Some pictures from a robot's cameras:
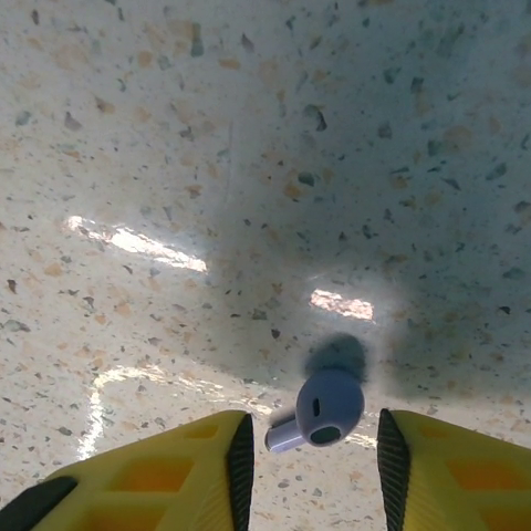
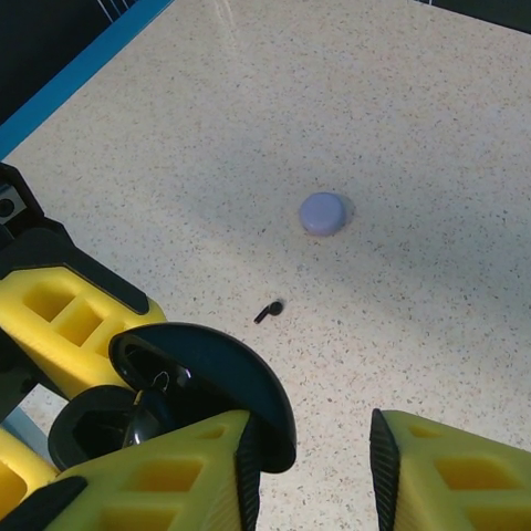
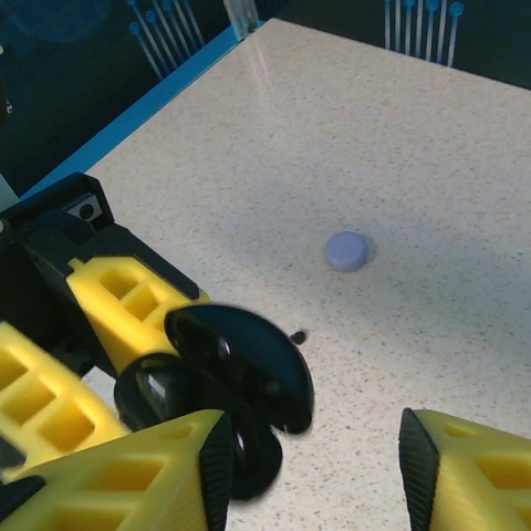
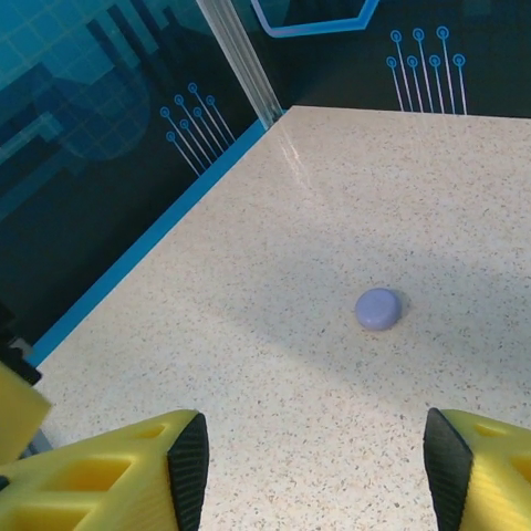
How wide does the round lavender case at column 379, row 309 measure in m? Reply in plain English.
A grasp on the round lavender case at column 379, row 309 requires a jaw opening of about 0.051 m.
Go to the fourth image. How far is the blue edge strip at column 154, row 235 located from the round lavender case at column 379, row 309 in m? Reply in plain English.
Between the blue edge strip at column 154, row 235 and the round lavender case at column 379, row 309, the distance is 0.493 m.
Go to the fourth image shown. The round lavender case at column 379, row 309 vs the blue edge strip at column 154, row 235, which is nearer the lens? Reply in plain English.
Looking at the round lavender case at column 379, row 309 and the blue edge strip at column 154, row 235, what sits nearer the lens is the round lavender case.
